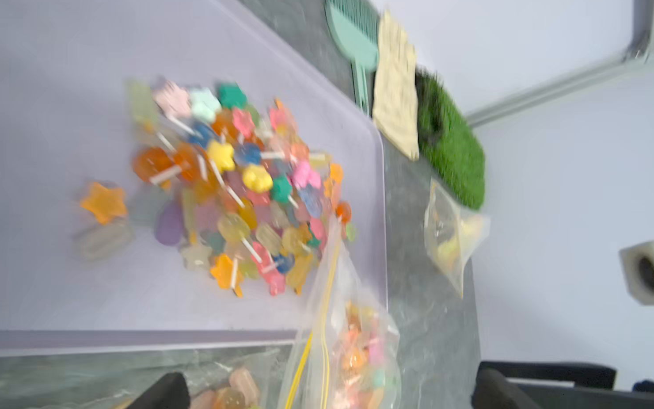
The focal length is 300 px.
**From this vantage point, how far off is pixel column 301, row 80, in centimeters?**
33.3 cm

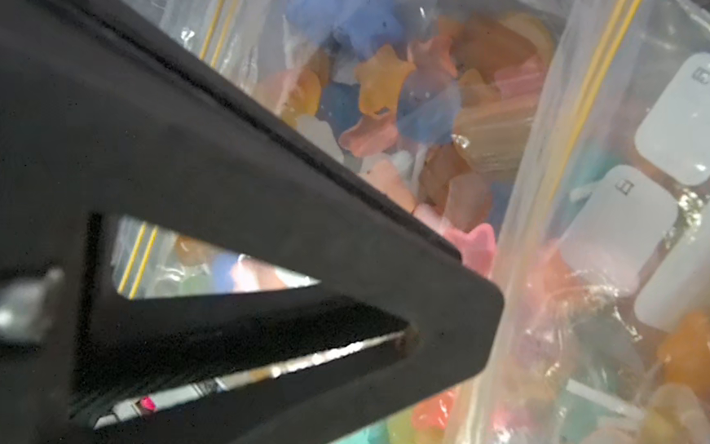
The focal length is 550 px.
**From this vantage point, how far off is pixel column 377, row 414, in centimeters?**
8.6 cm

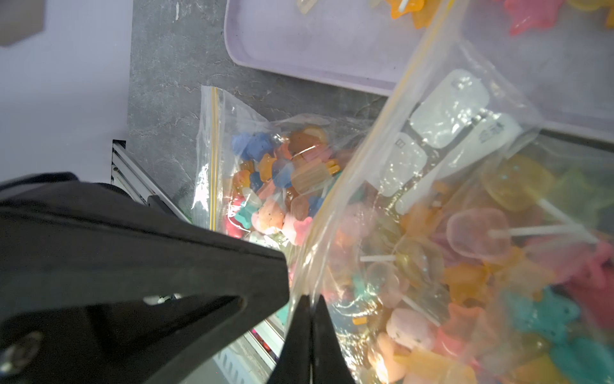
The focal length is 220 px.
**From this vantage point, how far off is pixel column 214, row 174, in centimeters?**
21.5 cm

